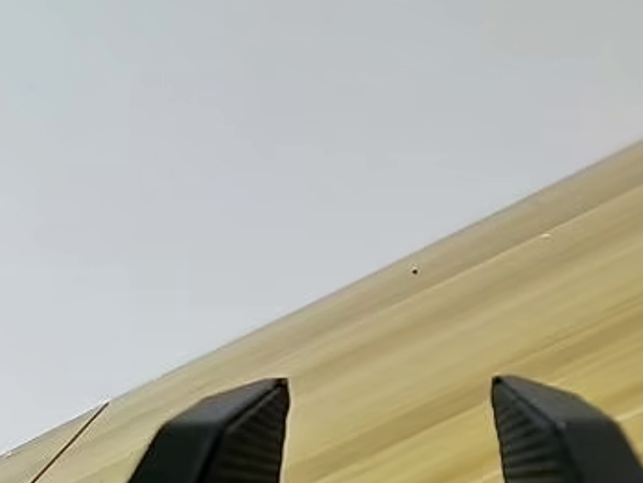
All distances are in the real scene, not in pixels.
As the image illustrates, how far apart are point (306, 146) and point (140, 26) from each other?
0.573 ft

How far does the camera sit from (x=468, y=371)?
12.42 inches

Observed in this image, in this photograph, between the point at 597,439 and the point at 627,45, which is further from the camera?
the point at 627,45

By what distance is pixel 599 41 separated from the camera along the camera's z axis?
532 millimetres

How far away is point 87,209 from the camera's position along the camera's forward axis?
1.930 feet

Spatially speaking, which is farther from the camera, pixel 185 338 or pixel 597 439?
pixel 185 338

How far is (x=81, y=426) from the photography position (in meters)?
0.60

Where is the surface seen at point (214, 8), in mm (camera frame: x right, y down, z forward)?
(-92, -202, 542)

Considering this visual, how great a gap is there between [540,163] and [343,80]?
0.21 m

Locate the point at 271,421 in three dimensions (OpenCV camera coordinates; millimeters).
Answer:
(-8, 29, 86)

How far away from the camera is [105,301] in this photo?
610 mm

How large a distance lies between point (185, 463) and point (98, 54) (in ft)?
1.83

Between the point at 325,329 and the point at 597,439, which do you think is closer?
the point at 597,439

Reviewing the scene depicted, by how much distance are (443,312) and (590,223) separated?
0.14 m

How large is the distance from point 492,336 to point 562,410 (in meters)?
0.28

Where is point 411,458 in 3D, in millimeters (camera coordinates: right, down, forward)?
(44, 107, 261)

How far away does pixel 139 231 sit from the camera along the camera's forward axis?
0.59 metres

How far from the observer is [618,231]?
0.40 metres

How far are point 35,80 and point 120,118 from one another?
78mm

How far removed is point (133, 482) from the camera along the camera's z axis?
64 millimetres

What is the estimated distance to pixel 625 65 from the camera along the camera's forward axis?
53.6 centimetres
